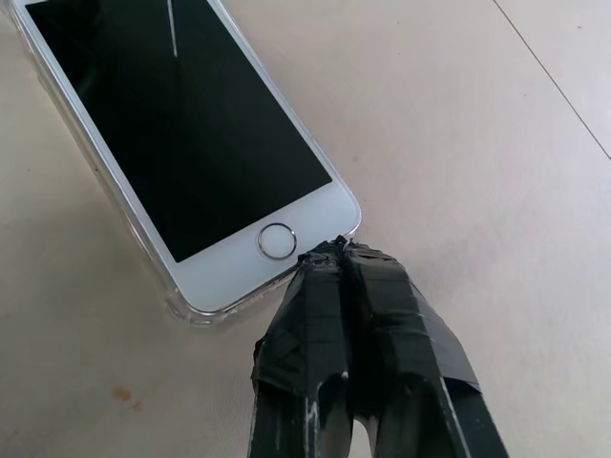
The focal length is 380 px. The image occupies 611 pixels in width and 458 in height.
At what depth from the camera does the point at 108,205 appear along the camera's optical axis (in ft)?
0.340

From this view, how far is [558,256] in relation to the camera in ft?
0.459

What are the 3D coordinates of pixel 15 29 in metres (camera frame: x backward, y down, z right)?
(-0.110, -0.059, -0.084)

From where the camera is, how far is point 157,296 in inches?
3.93

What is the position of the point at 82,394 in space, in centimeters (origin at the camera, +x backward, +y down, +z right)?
(-8.9, 4.0, -5.2)

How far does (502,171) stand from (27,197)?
15.7 cm

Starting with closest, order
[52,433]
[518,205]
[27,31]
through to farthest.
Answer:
[52,433] → [27,31] → [518,205]

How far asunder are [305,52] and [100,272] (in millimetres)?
100

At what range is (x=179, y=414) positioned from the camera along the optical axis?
93mm

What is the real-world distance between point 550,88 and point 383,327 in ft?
0.542

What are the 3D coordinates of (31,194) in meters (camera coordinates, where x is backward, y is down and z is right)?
(-0.099, -0.009, -0.072)

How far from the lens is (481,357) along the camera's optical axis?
0.389 feet

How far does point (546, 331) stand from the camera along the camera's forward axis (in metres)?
0.128

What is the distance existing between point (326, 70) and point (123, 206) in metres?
0.085

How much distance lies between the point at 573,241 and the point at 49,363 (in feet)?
0.575

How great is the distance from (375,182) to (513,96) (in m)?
0.083

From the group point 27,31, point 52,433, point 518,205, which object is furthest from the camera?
point 518,205

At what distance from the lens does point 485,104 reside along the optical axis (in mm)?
154

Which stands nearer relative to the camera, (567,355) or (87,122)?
(87,122)

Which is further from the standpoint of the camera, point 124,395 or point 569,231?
point 569,231

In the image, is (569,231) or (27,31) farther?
(569,231)

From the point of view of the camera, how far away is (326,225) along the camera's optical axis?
10.7cm

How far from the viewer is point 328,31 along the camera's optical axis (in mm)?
142
